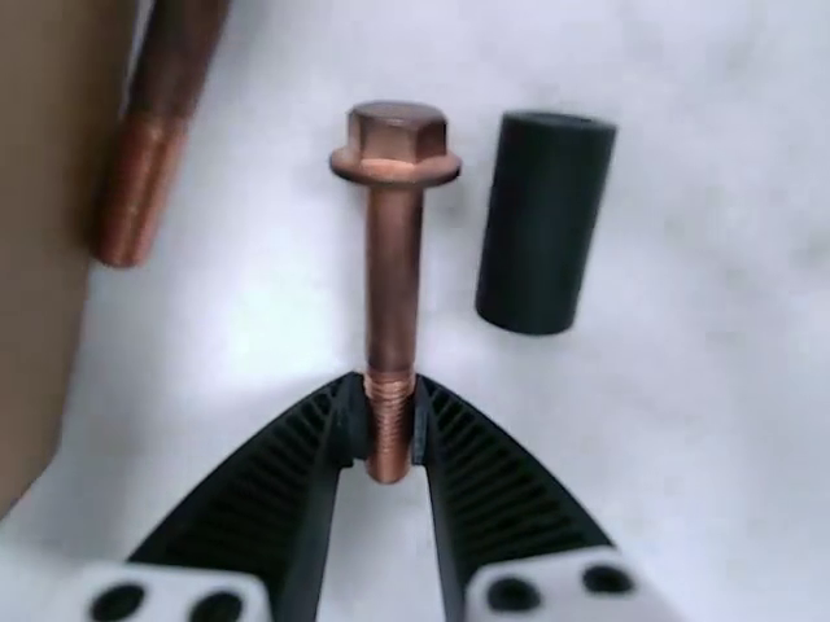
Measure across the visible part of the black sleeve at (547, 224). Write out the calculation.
Physical size: about 1.7 cm
Edge pixels: (488, 213), (593, 233)
Size in the image = sqrt((593 - 488)^2 + (233 - 213)^2) = 107 px
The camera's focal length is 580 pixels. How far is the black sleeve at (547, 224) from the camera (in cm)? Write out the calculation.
Depth = focal length * physical size / size in the image = 580 * 1.7 / 107 = 9.2 cm
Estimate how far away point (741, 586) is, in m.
0.15
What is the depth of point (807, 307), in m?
0.12
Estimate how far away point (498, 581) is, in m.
0.08
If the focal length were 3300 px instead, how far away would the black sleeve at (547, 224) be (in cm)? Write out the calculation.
Depth = focal length * physical size / size in the image = 3300 * 1.7 / 107 = 52.4 cm
